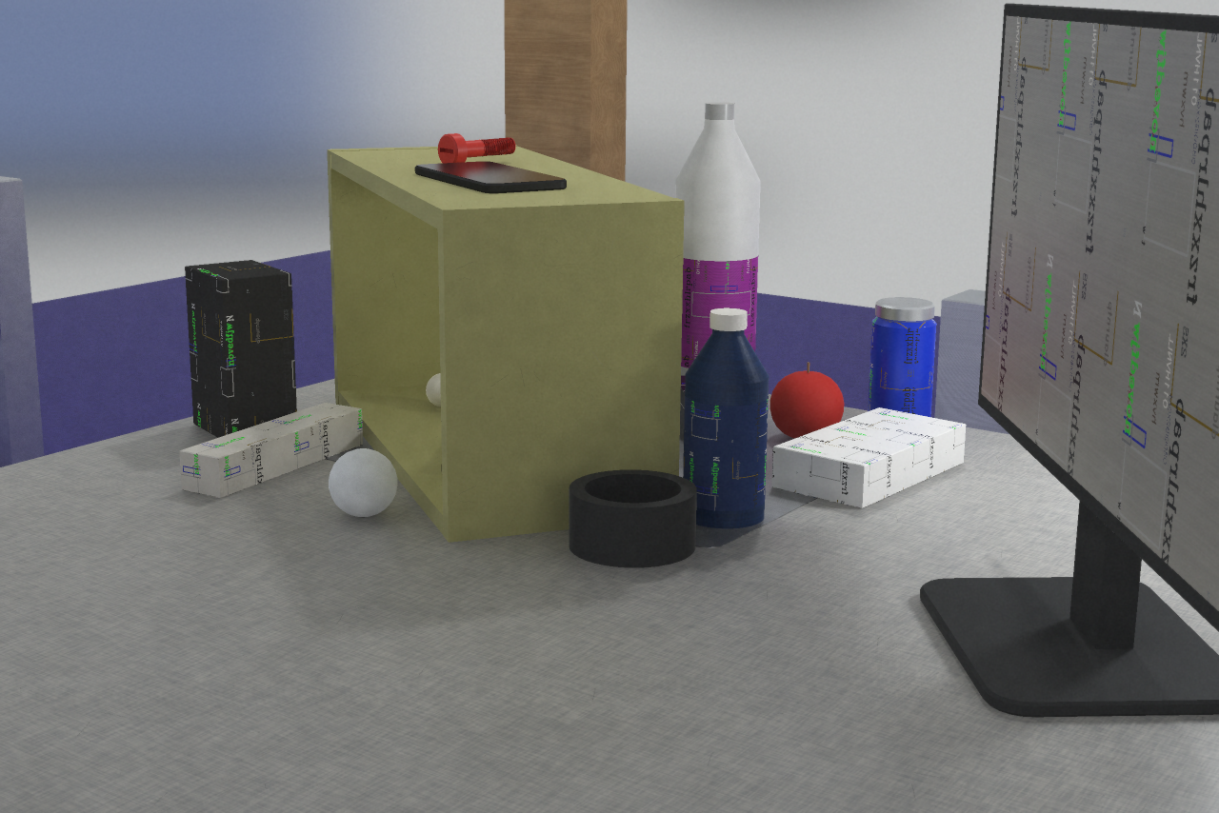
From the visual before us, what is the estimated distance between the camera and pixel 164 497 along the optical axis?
1.43 m

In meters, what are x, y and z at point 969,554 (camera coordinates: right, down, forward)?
(0.282, 0.116, 1.305)

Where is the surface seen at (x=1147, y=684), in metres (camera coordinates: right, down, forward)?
(0.337, 0.174, 1.044)

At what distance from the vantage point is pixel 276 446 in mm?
1481

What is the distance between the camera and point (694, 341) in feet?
5.67

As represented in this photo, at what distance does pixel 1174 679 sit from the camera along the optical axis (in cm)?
105.1

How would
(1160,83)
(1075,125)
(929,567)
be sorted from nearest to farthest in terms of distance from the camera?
1. (1160,83)
2. (1075,125)
3. (929,567)

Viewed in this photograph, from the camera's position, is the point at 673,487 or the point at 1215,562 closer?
the point at 1215,562

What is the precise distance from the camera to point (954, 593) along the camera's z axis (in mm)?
1194

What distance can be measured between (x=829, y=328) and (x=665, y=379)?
477.3 cm

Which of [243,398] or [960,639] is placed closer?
[960,639]

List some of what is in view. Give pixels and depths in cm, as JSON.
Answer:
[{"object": "bottle", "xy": [727, 426], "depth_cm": 133.7}, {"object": "box", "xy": [868, 457], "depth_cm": 142.8}]

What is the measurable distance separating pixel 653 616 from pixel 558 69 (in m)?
2.23

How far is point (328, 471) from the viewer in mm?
1508

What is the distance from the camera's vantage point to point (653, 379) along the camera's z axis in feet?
4.42

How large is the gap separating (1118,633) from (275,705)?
1.793 ft

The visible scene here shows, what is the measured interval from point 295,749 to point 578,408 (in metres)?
0.44

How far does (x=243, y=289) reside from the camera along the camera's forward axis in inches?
61.46
